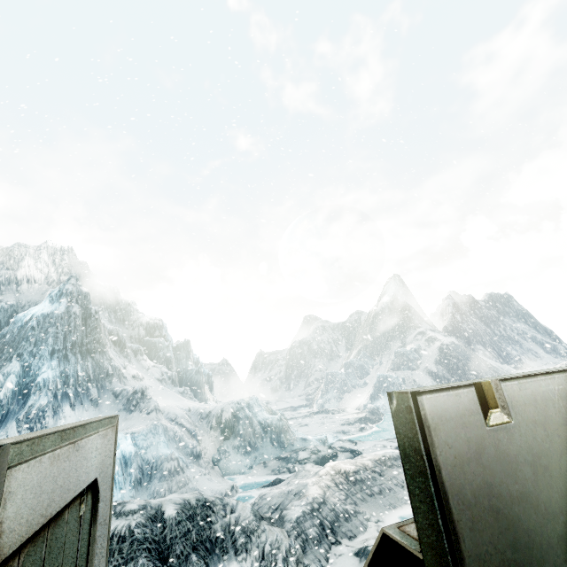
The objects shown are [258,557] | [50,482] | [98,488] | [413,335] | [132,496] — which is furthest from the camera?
[413,335]

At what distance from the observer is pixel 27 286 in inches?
1341

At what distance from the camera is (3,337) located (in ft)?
83.8

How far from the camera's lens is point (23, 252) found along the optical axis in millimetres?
36531

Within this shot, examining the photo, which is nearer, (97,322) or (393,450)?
(393,450)

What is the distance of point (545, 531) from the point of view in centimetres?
101

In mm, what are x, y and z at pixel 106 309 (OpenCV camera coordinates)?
(-26691, 3947, 42812)

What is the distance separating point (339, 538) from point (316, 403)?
52368 mm

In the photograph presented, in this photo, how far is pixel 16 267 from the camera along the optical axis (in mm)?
34844

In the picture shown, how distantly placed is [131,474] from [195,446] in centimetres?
492

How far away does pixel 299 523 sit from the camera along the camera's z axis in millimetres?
11312

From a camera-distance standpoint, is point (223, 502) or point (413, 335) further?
point (413, 335)

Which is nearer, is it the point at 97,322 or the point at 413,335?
the point at 97,322

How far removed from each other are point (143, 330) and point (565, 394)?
1912 inches

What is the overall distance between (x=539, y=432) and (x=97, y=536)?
2415mm

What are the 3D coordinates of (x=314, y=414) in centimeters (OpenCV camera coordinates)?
(533, 2214, 4803)

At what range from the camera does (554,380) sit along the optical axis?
1.28 m

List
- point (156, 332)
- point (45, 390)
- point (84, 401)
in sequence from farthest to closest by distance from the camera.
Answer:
point (156, 332) > point (84, 401) > point (45, 390)

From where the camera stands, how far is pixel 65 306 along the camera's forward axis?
27.5m

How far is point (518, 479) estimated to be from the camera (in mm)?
1050

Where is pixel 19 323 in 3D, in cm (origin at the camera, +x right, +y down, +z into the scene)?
(-2348, 358, 2517)

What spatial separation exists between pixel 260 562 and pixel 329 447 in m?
15.7

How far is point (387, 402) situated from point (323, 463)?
30.8 metres
